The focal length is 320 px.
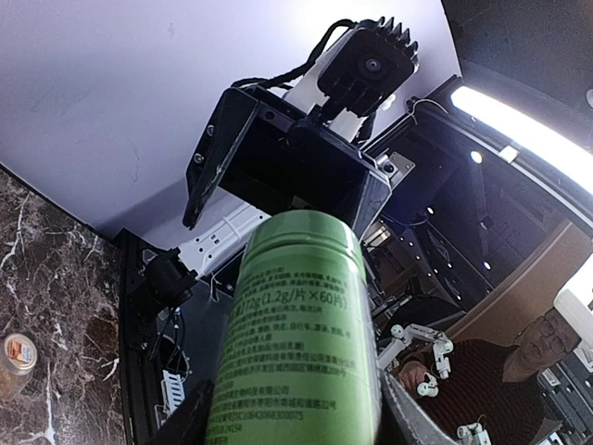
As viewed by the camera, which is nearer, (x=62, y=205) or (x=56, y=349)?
(x=56, y=349)

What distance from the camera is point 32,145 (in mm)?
476

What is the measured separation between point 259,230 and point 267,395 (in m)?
0.069

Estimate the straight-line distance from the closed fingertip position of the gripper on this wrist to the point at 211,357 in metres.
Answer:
0.611

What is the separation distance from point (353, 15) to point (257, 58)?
22.8 centimetres

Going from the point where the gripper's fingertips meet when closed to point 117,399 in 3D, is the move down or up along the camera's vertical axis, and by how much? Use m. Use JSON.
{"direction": "down", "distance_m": 0.198}

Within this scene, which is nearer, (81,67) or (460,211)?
(81,67)

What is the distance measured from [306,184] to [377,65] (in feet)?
0.307

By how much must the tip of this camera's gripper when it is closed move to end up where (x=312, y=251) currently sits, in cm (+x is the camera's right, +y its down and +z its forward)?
(0.5, -4.5, 0.9)

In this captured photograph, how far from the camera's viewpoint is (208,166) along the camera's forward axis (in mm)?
139

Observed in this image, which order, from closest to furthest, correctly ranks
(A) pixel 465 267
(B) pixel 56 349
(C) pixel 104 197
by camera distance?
(B) pixel 56 349 < (C) pixel 104 197 < (A) pixel 465 267

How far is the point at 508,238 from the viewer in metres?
3.709

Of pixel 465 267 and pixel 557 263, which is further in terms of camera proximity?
pixel 465 267

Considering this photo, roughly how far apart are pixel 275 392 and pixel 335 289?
0.037 metres

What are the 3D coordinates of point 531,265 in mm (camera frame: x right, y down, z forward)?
(1954, 335, 2030)

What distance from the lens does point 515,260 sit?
145.76 inches

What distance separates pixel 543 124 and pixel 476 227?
4.618m

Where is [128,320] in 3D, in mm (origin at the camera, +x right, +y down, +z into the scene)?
(-278, 167, 488)

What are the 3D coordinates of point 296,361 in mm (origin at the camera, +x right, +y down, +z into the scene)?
(2, 32, 70)

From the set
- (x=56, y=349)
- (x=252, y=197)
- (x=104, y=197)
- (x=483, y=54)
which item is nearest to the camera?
(x=252, y=197)

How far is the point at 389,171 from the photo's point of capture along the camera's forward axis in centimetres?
80.8

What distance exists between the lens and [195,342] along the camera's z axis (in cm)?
62.4

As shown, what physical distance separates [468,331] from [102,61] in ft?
8.635

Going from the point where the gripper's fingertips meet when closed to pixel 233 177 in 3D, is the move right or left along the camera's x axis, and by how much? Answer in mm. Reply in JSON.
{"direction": "left", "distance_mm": 39}

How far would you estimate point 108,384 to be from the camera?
37.0 centimetres

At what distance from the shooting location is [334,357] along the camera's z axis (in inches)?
2.83

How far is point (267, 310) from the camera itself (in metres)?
0.084
